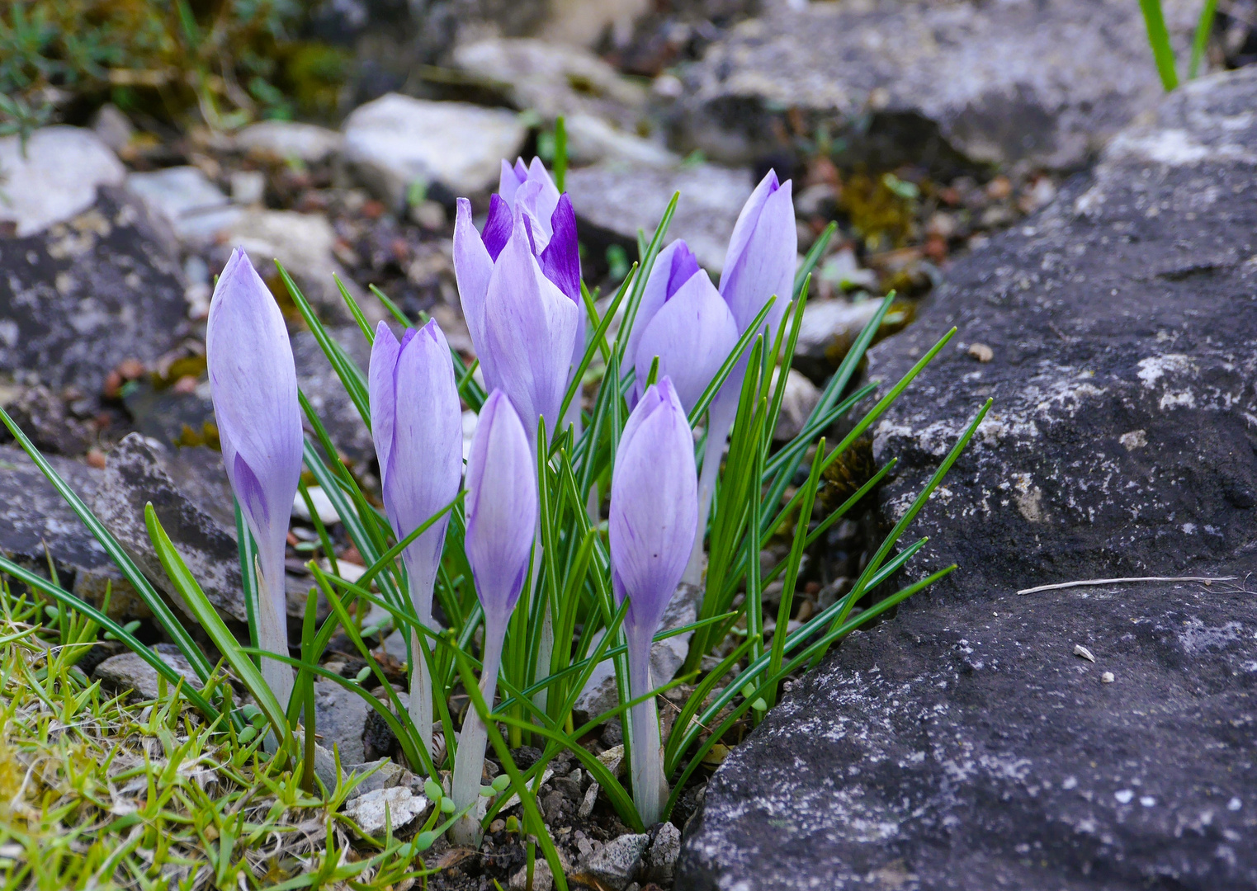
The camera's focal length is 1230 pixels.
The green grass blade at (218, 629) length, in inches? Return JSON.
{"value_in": 2.5}
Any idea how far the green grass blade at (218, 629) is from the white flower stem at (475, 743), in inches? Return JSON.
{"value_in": 2.6}
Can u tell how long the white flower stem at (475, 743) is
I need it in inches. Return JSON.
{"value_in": 2.1}
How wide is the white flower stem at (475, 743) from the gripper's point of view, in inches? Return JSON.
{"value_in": 0.2}
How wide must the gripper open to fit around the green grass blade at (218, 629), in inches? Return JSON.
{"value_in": 0.2}
